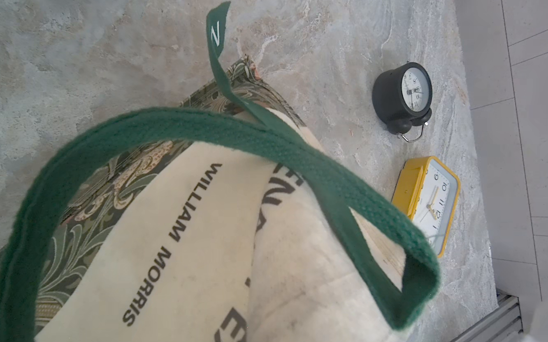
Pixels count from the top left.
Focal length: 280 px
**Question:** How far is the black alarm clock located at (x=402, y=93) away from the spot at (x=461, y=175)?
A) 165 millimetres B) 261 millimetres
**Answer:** B)

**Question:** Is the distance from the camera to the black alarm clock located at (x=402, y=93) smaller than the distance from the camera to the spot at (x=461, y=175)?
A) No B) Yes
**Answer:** B)

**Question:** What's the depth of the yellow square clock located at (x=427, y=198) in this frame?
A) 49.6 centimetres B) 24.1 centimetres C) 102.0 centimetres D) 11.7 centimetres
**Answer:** A)

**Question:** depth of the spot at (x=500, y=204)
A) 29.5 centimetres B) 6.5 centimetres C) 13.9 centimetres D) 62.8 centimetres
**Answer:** D)

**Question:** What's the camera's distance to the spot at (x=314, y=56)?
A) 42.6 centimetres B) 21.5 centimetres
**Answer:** A)

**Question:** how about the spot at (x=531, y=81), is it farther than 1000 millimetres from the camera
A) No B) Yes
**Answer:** A)

